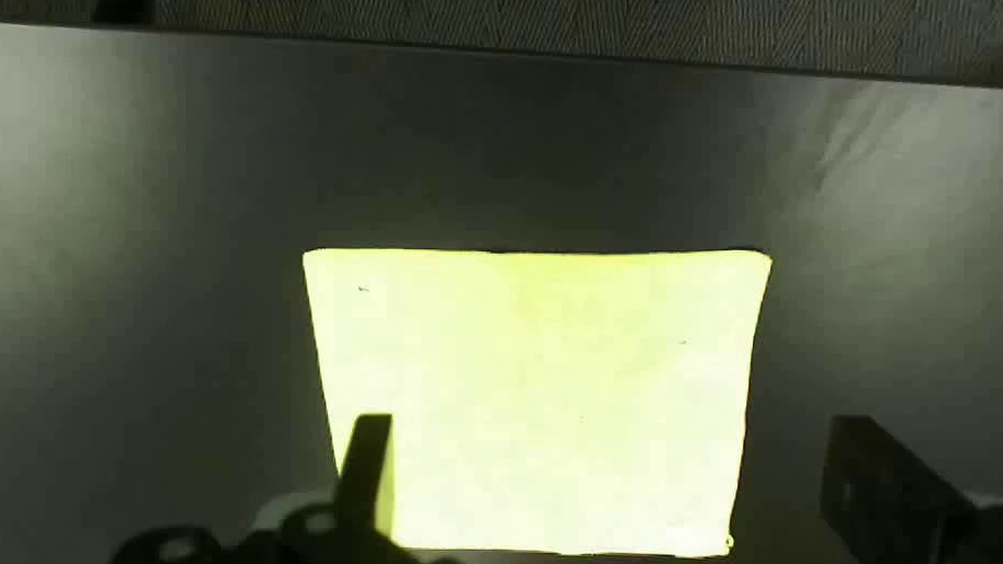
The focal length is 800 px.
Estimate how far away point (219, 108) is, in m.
0.579
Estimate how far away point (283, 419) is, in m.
0.720
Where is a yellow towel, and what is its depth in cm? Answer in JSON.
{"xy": [551, 363], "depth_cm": 67.1}
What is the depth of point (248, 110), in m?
0.578
